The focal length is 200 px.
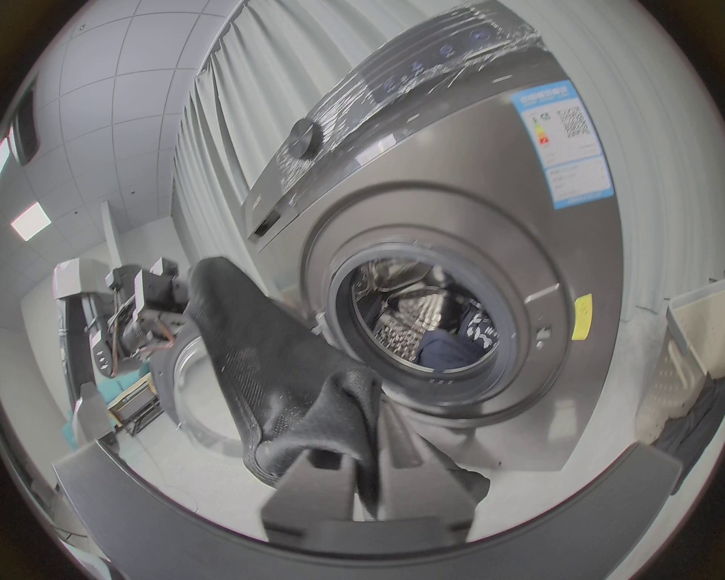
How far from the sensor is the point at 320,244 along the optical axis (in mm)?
320

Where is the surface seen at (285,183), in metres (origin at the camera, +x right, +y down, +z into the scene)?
(-0.123, -0.167, 0.275)

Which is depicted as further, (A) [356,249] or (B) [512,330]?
(A) [356,249]

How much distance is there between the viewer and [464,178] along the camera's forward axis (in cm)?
16.0

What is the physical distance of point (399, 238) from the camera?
0.237m

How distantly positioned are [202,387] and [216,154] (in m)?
1.644

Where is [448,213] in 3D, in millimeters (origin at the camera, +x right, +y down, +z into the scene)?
(90, -81, 190)

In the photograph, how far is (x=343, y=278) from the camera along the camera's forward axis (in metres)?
0.316

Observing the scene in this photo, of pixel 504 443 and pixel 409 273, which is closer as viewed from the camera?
pixel 504 443

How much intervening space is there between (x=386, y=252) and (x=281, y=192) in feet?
0.657

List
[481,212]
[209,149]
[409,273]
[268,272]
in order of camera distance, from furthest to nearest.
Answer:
[209,149]
[409,273]
[268,272]
[481,212]

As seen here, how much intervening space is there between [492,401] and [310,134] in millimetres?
473

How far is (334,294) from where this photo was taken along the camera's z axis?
13.73 inches

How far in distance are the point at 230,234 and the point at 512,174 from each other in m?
1.651

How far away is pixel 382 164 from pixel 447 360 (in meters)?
0.391

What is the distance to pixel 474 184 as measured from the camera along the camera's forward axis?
0.518ft

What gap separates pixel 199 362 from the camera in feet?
1.034

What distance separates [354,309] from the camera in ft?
1.439

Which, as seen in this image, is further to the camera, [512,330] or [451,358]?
[451,358]

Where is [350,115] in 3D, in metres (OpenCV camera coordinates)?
(-0.015, -0.198, 0.177)

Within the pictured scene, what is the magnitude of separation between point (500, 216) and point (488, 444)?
0.441 meters

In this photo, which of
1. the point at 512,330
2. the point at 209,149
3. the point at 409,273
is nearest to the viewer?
the point at 512,330

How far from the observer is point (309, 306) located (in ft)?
1.387
